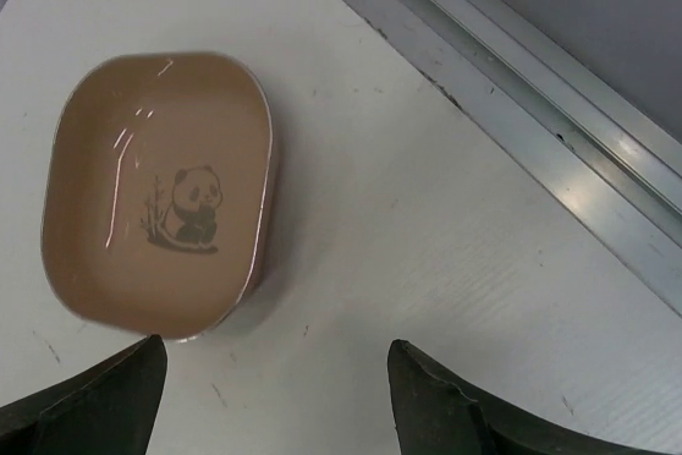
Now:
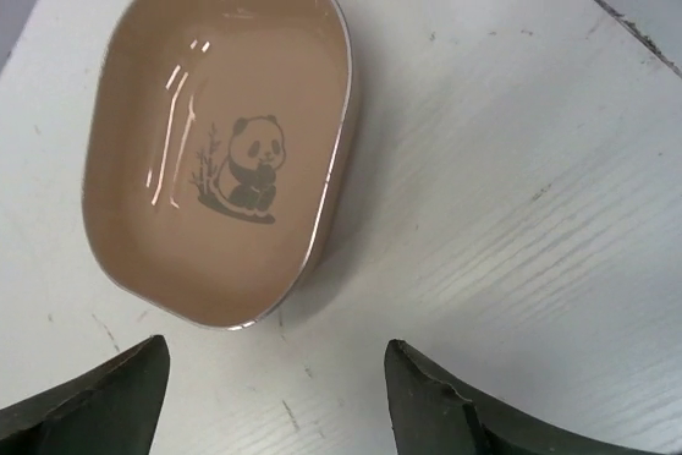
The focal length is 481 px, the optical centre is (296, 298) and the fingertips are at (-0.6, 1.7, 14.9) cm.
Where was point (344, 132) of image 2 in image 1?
[268, 174]
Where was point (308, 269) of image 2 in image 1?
[249, 289]
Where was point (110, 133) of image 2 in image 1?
[65, 183]
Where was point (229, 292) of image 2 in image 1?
[178, 312]
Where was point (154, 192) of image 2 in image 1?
[107, 236]
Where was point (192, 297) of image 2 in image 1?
[144, 318]
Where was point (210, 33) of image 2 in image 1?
[151, 103]
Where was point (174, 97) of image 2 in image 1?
[121, 154]
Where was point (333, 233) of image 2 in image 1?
[267, 259]
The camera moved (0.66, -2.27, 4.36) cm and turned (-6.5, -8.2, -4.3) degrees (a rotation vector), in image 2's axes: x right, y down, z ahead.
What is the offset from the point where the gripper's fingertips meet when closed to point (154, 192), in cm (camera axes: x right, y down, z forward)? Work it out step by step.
In image 1: (107, 236)
Lens distortion: small
Without the rotation = (107, 236) rotated by (6.5, 8.2, 4.3) degrees = (186, 172)
Parallax in x = 186 − 154 = 32 px
Pixels from centre = 186 − 296 = -110 px
Depth = (focal length × move right − pixels from centre × move ahead) ÷ parallax = (481 × 0.66 − (-110) × 4.36) ÷ 32 = (317.46 − (-479.6)) ÷ 32 = 797.06 ÷ 32 = 24.9 cm
Right of the camera = (x − centre x) × depth ÷ focal length = (154 − 296) × 24.9 ÷ 481 = -7.4 cm
Down from the camera = (y − centre y) × depth ÷ focal length = (192 − 298) × 24.9 ÷ 481 = -5.5 cm
From the fingertips = (right, down, depth) − fingertips = (-7.4, -5.5, 24.9) − (-0.6, 1.7, 14.9) = (-6.8, -7.2, 10.0) cm
If I closed now, would that point be between the fingertips? no
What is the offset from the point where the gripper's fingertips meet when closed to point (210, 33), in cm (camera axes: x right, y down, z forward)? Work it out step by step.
In image 1: (151, 103)
Lens distortion: small
Without the rotation = (151, 103) rotated by (6.5, 8.2, 4.3) degrees = (235, 35)
Parallax in x = 235 − 210 = 25 px
Pixels from centre = 235 − 296 = -61 px
Depth = (focal length × move right − pixels from centre × move ahead) ÷ parallax = (481 × 0.66 − (-61) × 4.36) ÷ 25 = (317.46 − (-265.96)) ÷ 25 = 583.42 ÷ 25 = 23.3 cm
Right of the camera ≈ -4.2 cm
Down from the camera ≈ -13.0 cm
From the fingertips = (right, down, depth) − fingertips = (-4.2, -13.0, 23.3) − (-0.6, 1.7, 14.9) = (-3.6, -14.7, 8.4) cm
If I closed now, would that point be between the fingertips? no
